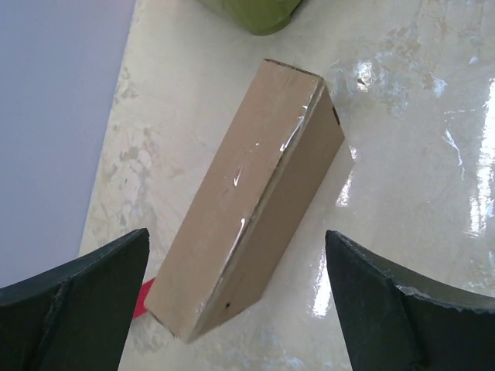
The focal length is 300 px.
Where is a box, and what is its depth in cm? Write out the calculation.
Position in the image: (284, 137)
Edge pixels: (183, 339), (315, 75)
Size in pixels = sqrt((315 - 183)^2 + (339 - 75)^2) = 295 px
True size ≈ 25.4 cm
Distance = focal length * true size / size in pixels = 300 * 25.4 / 295 = 25.8 cm
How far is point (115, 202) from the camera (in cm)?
56.3
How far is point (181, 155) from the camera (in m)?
0.518
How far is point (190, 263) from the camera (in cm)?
27.2
